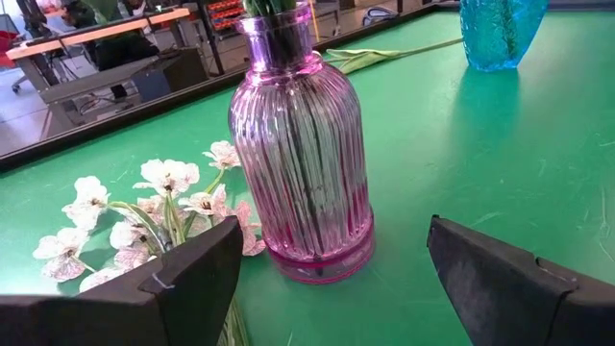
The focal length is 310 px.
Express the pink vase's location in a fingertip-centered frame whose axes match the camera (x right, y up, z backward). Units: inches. (-0.6, 1.8, -0.7)
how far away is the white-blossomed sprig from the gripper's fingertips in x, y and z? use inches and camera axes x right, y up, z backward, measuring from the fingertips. (-3.9, -0.3, -3.0)
